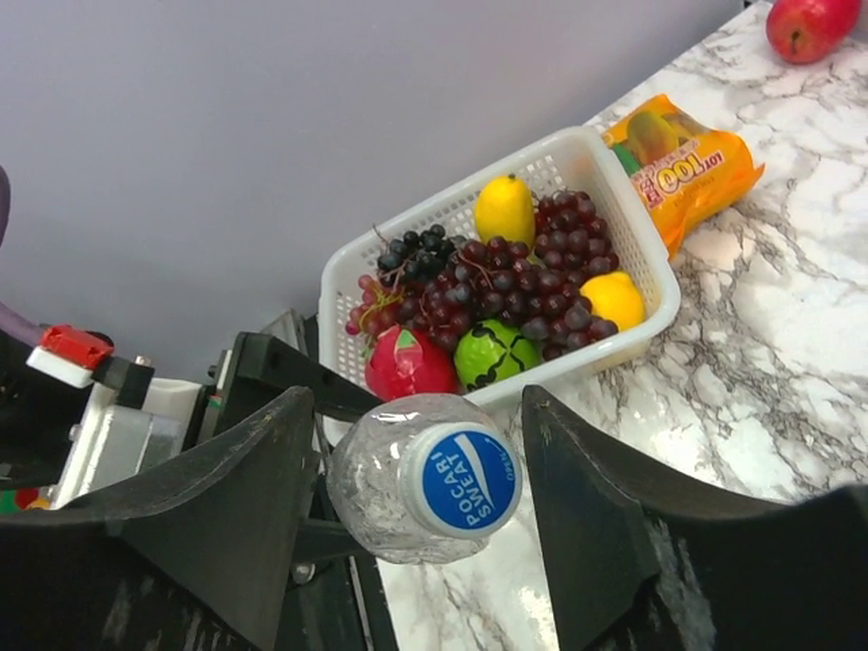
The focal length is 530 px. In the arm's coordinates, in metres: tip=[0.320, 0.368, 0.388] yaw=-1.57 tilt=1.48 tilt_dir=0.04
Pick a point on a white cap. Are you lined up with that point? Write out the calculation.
White cap: at (459, 471)
Going straight down, the gripper lands at: (446, 422)
Gap right in the picture ≈ 0.012 m
Gap up in the picture ≈ -0.023 m
Picture right, in the arm's axes = (cos(yaw), sin(yaw)) = (cos(-1.57), sin(-1.57)) = (0.001, -1.000)
Picture up, in the arm's axes = (-sin(yaw), cos(yaw)) = (1.000, 0.001)
Move = gap right · picture right + gap up · picture up = 0.012 · (0.001, -1.000) + (-0.023) · (1.000, 0.001) = (-0.023, -0.012) m
Target = tip + move = (0.320, 0.368) + (-0.023, -0.012) = (0.297, 0.356) m
Length of the move = √((-0.023)² + (-0.012)²) = 0.026 m
Lined up (within 0.02 m)? 0.026 ≥ 0.02, so no
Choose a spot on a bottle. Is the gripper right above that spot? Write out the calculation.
Bottle: at (423, 482)
Going straight down, the gripper lands at: (446, 422)
Gap right in the picture ≈ 0.004 m
Gap up in the picture ≈ -0.025 m
Picture right, in the arm's axes = (cos(yaw), sin(yaw)) = (cos(-1.57), sin(-1.57)) = (0.001, -1.000)
Picture up, in the arm's axes = (-sin(yaw), cos(yaw)) = (1.000, 0.001)
Move = gap right · picture right + gap up · picture up = 0.004 · (0.001, -1.000) + (-0.025) · (1.000, 0.001) = (-0.025, -0.004) m
Target = tip + move = (0.320, 0.368) + (-0.025, -0.004) = (0.295, 0.364) m
Length of the move = √((-0.025)² + (-0.004)²) = 0.025 m
Lined up (within 0.02 m)? 0.025 ≥ 0.02, so no
